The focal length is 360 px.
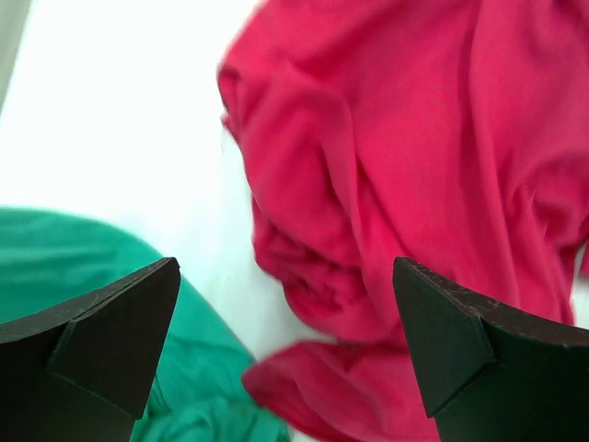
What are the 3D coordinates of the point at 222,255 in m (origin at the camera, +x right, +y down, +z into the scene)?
(-0.062, 0.024, 0.300)

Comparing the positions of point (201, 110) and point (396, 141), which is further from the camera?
point (201, 110)

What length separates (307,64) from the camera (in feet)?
0.80

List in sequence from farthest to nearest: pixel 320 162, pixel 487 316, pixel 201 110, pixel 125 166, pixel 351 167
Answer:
pixel 125 166 → pixel 201 110 → pixel 320 162 → pixel 351 167 → pixel 487 316

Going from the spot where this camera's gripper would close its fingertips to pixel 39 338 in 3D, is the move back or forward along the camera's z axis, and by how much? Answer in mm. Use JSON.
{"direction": "back", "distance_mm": 78}

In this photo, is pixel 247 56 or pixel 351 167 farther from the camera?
pixel 247 56

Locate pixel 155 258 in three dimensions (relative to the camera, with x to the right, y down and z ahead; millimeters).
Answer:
(-127, 29, 321)

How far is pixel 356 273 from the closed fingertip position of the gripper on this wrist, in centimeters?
7.0

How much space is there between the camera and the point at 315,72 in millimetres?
243

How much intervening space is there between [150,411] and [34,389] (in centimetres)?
25.0

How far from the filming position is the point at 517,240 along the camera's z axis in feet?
0.56

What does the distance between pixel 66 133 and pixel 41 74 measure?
94mm

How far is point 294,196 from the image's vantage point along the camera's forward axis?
0.739 ft

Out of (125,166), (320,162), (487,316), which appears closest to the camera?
(487,316)

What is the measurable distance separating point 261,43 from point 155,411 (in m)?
0.30

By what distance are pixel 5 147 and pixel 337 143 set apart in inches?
17.19

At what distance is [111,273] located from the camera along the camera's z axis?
318 mm

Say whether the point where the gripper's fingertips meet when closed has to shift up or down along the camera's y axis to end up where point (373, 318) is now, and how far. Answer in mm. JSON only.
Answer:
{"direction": "down", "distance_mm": 32}

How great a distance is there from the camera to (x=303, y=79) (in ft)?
0.77

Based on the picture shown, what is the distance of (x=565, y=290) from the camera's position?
18.4 cm

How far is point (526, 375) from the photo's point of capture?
0.209 feet

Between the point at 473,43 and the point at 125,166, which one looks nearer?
the point at 473,43

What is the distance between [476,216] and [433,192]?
2.6 cm

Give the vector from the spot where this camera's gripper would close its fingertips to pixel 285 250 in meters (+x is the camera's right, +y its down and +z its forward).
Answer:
(-0.001, -0.002, 0.073)

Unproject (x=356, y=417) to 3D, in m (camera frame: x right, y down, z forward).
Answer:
(0.036, 0.117, 0.218)

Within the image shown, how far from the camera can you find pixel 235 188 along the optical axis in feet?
0.99

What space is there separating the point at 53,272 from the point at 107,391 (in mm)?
243
